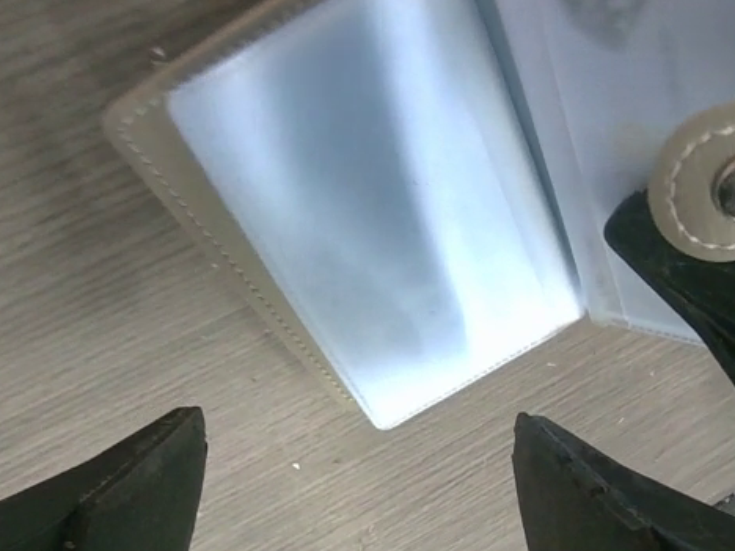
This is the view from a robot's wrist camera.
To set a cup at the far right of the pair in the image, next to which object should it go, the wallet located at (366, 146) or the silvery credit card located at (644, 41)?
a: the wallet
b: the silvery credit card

b: the silvery credit card

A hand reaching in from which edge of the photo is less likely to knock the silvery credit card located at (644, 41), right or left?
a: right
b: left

b: left

